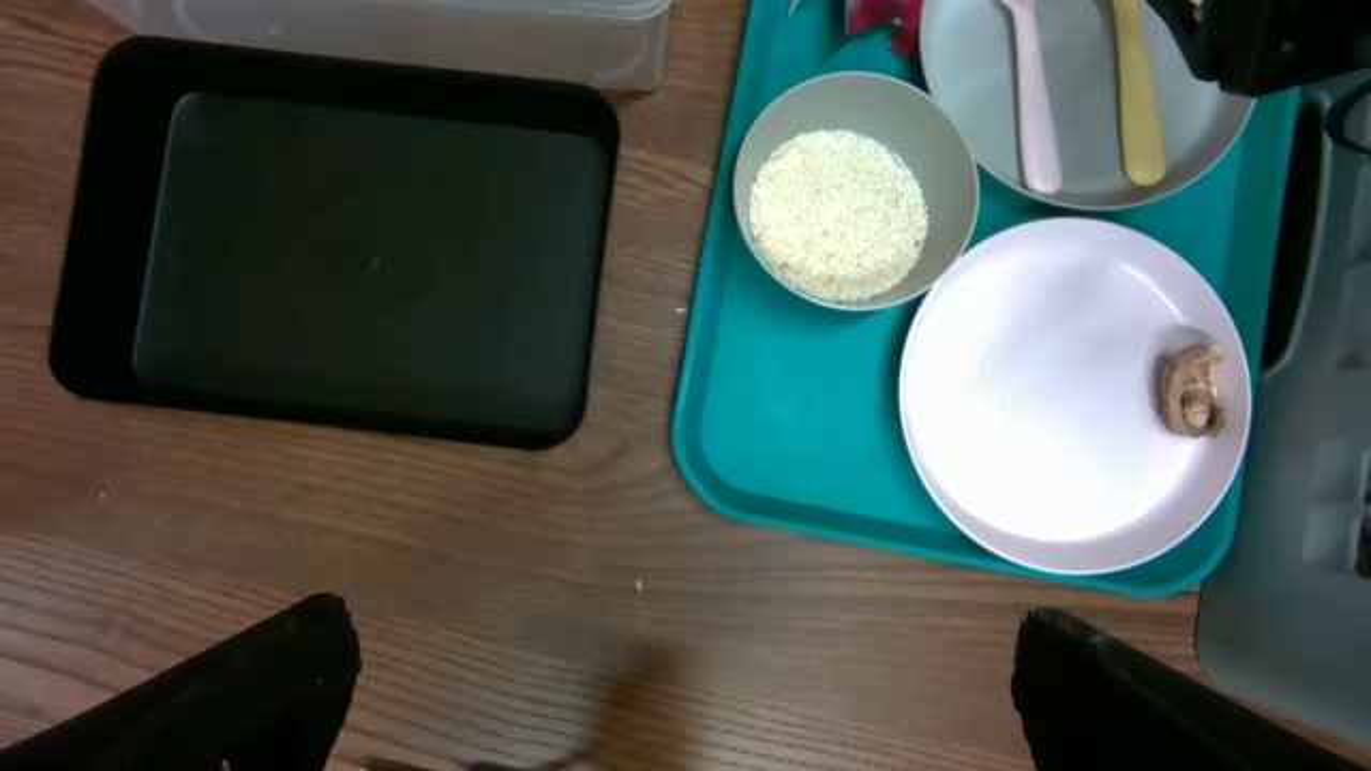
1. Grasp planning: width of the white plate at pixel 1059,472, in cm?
18.2
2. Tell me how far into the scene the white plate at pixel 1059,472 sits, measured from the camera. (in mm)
376
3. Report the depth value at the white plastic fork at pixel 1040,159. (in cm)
38.4
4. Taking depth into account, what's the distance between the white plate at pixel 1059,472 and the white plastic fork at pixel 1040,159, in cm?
17.3
